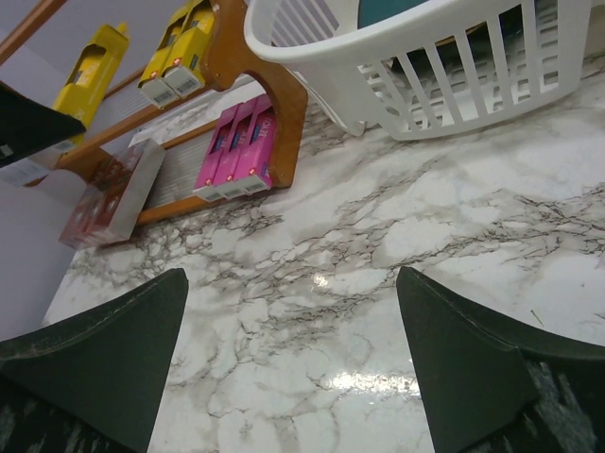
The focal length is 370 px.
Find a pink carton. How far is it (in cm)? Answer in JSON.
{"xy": [204, 188], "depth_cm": 49.6}
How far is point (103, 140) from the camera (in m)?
0.511
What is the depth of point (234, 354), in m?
0.405
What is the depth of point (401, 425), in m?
0.282
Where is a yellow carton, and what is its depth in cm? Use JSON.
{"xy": [181, 75], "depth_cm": 38.2}
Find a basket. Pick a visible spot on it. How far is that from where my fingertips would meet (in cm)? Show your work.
Where the fingertips would meet: at (289, 277), depth ≈ 14.9 cm
Basket: at (388, 73), depth ≈ 31.4 cm
Ahead = object depth − fingertip depth = 31.4 − 14.9 = 16.5 cm
Right of the fingertips ≈ 7.7 cm
Down from the fingertips ≈ -15.2 cm
Straight-line distance = √(ahead² + right² + down²) = √(16.5² + 7.7² + (-15.2)²) = 23.7 cm
